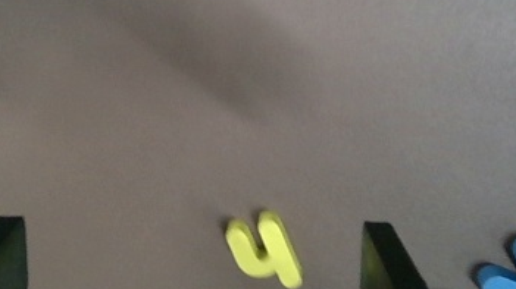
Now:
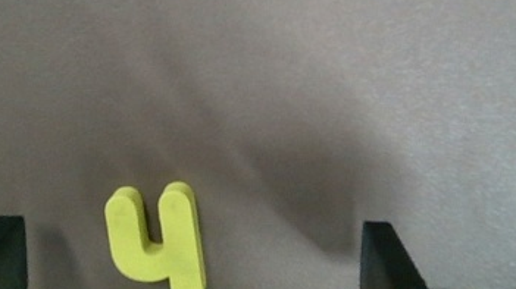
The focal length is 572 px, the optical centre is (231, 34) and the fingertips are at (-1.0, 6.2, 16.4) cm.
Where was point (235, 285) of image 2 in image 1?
[323, 266]
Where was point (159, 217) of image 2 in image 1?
[261, 238]
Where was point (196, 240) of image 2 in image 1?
[288, 246]
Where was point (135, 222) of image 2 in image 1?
[248, 244]
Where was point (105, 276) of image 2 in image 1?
[234, 273]
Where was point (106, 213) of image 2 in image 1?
[228, 241]
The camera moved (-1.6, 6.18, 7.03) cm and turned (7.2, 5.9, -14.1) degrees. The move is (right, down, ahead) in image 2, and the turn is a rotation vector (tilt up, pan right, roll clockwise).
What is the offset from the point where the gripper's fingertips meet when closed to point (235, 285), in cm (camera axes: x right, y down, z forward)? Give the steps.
In image 1: (323, 266)
Lens distortion: small
Without the rotation = (323, 266) rotated by (-7.2, -5.9, 14.1) degrees = (196, 362)
Parallax in y = 362 − 285 = 77 px
Pixels from centre = 362 − 34 = 328 px
Depth = (focal length × move down − pixels from centre × move ahead) / parallax = (572 × 6.18 − 328 × 7.03) / 77 = (3534.96 − 2305.84) / 77 = 1229.12 / 77 = 16.0 cm
Right of the camera = (x − centre x) × depth / focal length = (235 − 231) × 16.0 / 572 = 0.1 cm
Down from the camera = (y − centre y) × depth / focal length = (285 − 34) × 16.0 / 572 = 7.0 cm
From the fingertips = (right, down, depth) − fingertips = (0.1, 7.0, 16.0) − (-1.0, 6.2, 16.4) = (1.1, 0.8, -0.4) cm
Between the fingers? yes
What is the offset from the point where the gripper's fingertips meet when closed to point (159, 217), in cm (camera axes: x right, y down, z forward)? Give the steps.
In image 1: (261, 238)
Lens distortion: small
Without the rotation = (261, 238) rotated by (-7.2, -5.9, 14.1) degrees = (140, 318)
Parallax in y = 318 − 217 = 101 px
Pixels from centre = 318 − 34 = 284 px
Depth = (focal length × move down − pixels from centre × move ahead) / parallax = (572 × 6.18 − 284 × 7.03) / 101 = (3534.96 − 1996.52) / 101 = 1538.44 / 101 = 15.2 cm
Right of the camera = (x − centre x) × depth / focal length = (159 − 231) × 15.2 / 572 = -1.9 cm
Down from the camera = (y − centre y) × depth / focal length = (217 − 34) × 15.2 / 572 = 4.9 cm
From the fingertips = (right, down, depth) − fingertips = (-1.9, 4.9, 15.2) − (-1.0, 6.2, 16.4) = (-0.9, -1.3, -1.2) cm
Between the fingers? maybe
